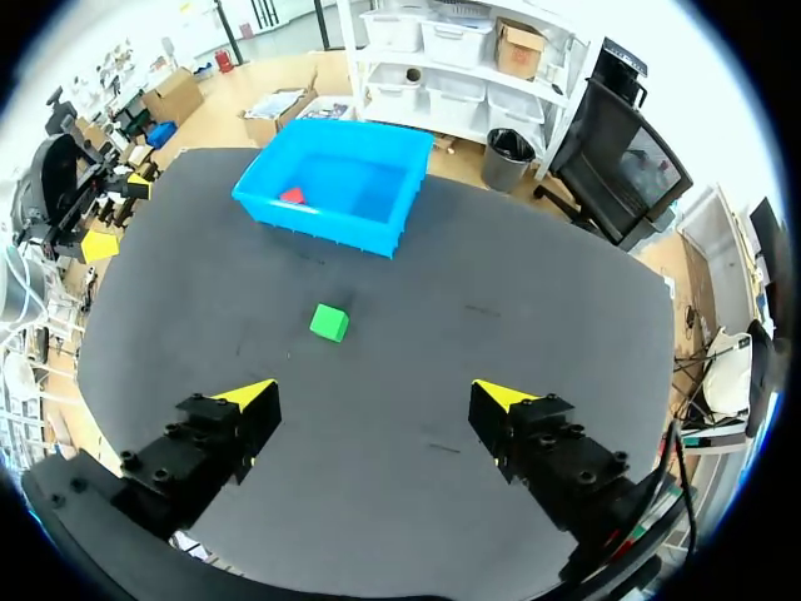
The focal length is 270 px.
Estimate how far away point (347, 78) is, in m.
1.802
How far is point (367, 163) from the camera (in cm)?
37.1
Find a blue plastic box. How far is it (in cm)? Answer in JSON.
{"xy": [357, 172], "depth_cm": 36.7}
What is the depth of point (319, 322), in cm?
26.6
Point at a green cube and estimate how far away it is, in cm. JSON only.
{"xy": [329, 322], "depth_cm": 26.5}
